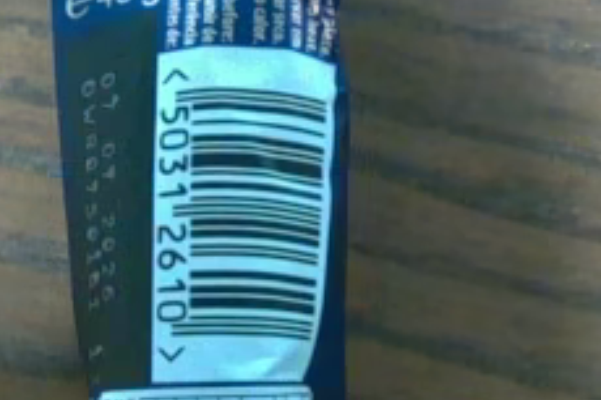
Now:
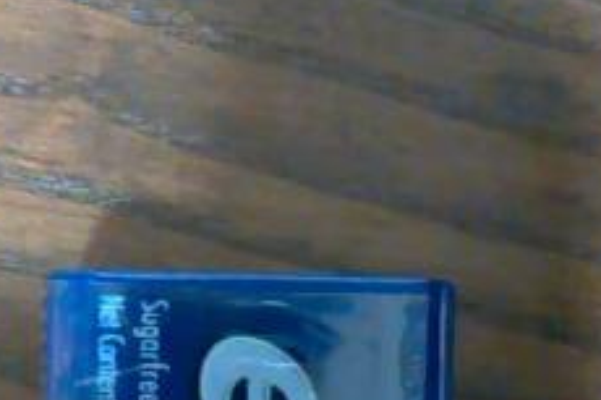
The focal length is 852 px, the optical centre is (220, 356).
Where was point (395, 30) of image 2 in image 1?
out of view
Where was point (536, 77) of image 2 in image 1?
out of view
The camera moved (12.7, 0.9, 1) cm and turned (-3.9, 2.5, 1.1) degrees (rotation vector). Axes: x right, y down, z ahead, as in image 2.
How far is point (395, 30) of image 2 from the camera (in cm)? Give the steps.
In image 1: out of view, so can't triangulate
Depth ~ 10.1 cm
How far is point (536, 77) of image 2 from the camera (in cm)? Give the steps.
In image 1: out of view, so can't triangulate
Depth ~ 10.2 cm
